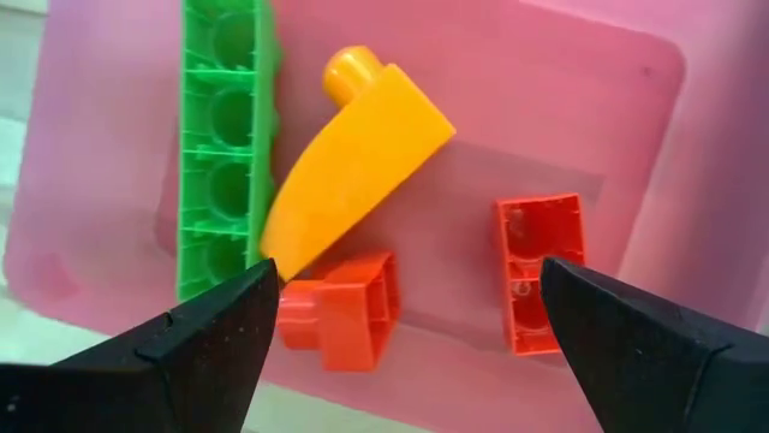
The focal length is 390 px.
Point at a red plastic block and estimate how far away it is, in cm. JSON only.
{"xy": [340, 308], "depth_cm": 13.4}
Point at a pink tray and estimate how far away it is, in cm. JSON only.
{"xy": [550, 84], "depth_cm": 18.5}
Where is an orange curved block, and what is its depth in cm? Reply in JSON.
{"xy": [388, 130], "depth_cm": 15.6}
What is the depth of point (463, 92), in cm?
18.8
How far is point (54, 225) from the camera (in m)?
0.206
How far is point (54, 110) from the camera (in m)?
0.201
